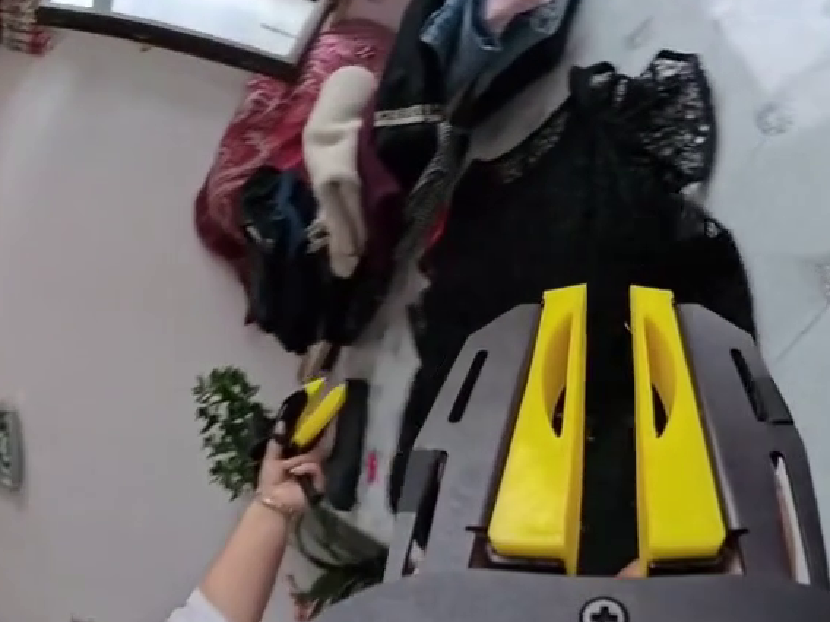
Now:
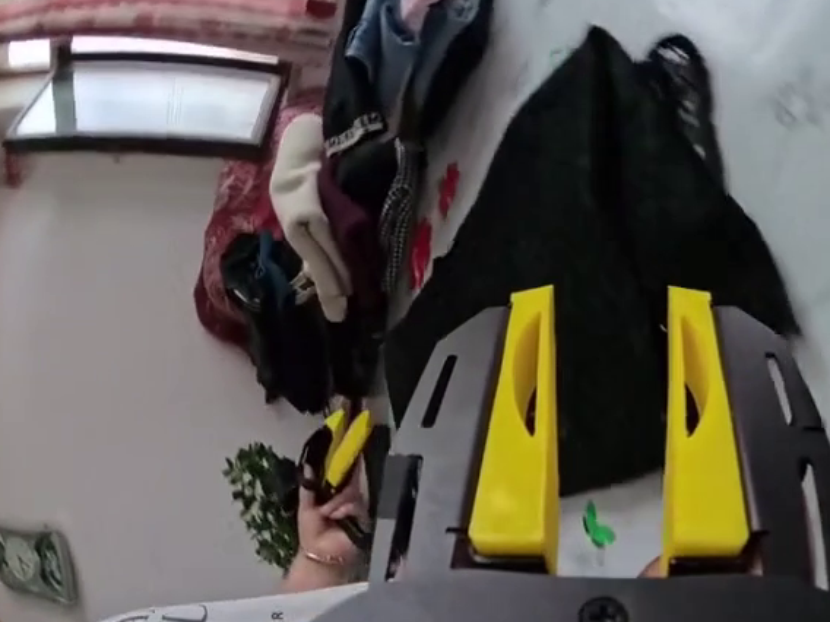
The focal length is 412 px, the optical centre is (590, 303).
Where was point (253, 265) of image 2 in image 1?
[271, 203]
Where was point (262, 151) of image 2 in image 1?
[295, 72]
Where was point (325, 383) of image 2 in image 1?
[313, 327]
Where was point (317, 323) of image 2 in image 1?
[322, 273]
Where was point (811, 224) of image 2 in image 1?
[817, 383]
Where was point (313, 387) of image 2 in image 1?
[300, 326]
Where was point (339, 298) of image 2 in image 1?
[351, 256]
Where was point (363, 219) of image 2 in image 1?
[395, 192]
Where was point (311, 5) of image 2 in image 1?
out of view
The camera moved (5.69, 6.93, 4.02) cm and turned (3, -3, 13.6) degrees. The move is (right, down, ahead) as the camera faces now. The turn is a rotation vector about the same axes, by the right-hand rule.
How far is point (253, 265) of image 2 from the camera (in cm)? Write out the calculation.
In image 1: (271, 203)
Lens distortion: too large to triangulate
Depth ≈ 71.0 cm
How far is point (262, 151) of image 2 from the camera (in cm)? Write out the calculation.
In image 1: (295, 72)
Lens distortion: too large to triangulate
Depth ≈ 135.5 cm
